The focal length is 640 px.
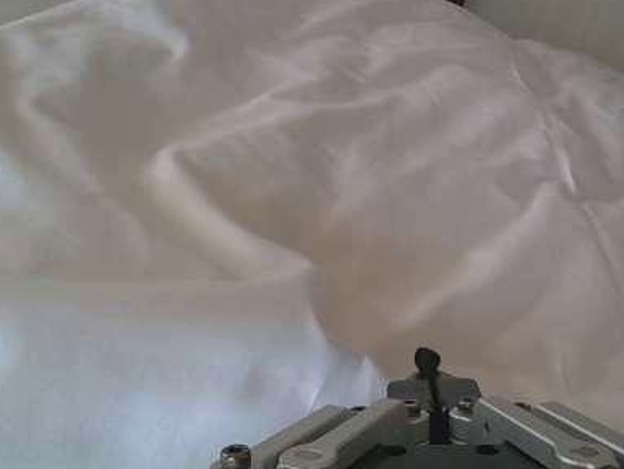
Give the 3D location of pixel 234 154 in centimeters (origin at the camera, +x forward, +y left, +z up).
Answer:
(41.7, 4.8, 5.0)

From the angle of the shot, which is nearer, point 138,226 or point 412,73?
point 138,226

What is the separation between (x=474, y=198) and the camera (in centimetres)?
48.4

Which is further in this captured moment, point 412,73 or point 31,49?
point 412,73

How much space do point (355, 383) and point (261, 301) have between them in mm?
44

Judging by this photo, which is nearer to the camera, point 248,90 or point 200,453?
point 200,453

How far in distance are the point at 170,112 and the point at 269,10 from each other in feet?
1.31

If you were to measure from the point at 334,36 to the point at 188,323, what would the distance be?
2.206 feet

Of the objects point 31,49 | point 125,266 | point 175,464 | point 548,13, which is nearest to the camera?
point 175,464

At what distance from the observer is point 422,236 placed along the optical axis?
16.27 inches

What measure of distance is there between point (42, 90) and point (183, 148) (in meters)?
0.10

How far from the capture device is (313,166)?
0.45 metres

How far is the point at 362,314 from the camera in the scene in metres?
0.33

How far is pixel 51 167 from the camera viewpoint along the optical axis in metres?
0.34

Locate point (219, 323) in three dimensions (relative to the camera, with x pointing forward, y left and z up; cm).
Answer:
(20.4, 2.8, -2.8)

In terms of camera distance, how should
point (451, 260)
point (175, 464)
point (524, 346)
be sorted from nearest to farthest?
point (175, 464) → point (524, 346) → point (451, 260)

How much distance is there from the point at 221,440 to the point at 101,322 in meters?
0.05

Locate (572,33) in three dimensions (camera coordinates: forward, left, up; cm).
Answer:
(315.6, -134.0, 103.6)

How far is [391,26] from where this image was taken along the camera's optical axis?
938mm

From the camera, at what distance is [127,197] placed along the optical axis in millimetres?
342

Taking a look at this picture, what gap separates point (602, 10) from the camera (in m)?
3.09

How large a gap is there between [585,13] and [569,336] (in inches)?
127.46

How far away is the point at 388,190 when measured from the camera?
0.45m
